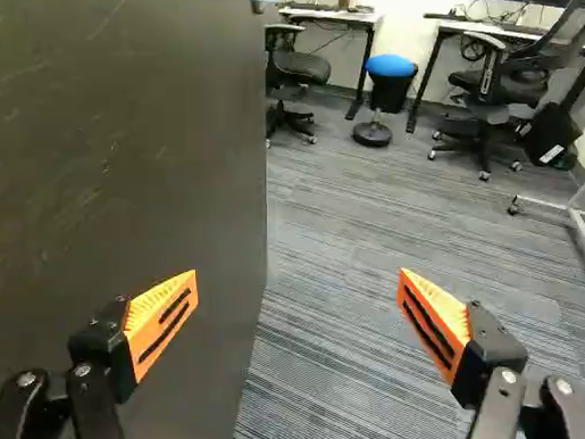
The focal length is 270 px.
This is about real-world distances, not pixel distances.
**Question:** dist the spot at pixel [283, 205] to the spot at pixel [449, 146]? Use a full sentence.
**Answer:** The real-world distance between the spot at pixel [283, 205] and the spot at pixel [449, 146] is approximately 1.42 m.

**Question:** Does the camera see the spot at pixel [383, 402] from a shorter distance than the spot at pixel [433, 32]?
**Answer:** Yes.

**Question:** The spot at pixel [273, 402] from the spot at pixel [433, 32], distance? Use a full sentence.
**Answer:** The distance separating the spot at pixel [273, 402] and the spot at pixel [433, 32] is roughly 2.96 m.

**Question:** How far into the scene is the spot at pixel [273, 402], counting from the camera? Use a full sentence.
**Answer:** The camera sees the spot at pixel [273, 402] at a depth of 0.87 m.

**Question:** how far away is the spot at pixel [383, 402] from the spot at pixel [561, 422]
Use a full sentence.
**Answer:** A straight line from the spot at pixel [561, 422] to the spot at pixel [383, 402] would be 0.98 m long.

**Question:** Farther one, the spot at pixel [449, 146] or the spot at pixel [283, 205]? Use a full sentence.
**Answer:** Of the spot at pixel [449, 146] and the spot at pixel [283, 205], the more remote from the camera is the spot at pixel [449, 146].

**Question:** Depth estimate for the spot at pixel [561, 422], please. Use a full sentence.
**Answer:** The range from the camera to the spot at pixel [561, 422] is 0.09 m.

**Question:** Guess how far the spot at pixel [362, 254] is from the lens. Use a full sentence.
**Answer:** The spot at pixel [362, 254] is at a depth of 1.34 m.

